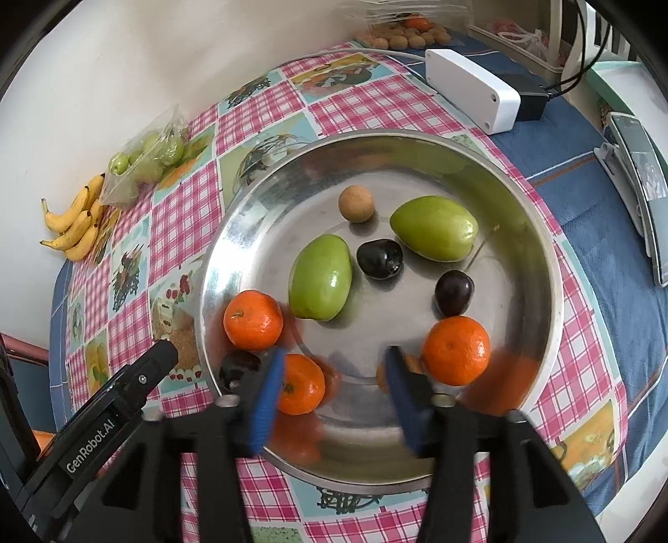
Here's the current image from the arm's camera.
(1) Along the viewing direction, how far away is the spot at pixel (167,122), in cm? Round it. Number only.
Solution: 31
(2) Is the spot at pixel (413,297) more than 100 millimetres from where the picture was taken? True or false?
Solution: True
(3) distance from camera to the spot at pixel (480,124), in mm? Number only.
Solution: 172
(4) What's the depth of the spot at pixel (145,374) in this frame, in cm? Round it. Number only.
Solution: 11
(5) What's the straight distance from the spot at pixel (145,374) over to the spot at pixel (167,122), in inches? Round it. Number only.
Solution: 17
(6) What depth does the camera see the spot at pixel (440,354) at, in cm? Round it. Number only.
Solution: 12
